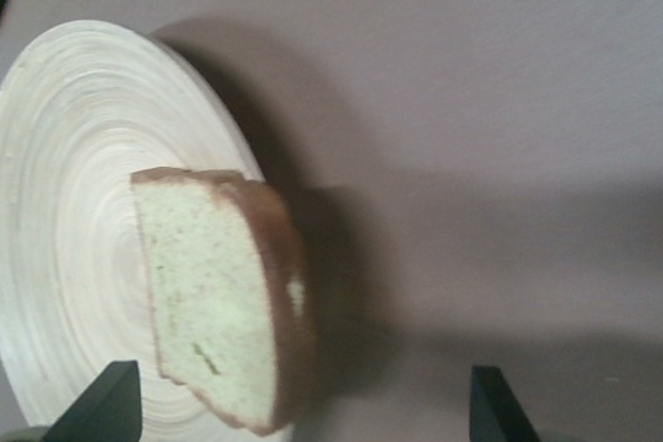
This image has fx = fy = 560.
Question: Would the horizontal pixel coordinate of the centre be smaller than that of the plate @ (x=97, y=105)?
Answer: no

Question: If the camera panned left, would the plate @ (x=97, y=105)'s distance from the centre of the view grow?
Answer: no

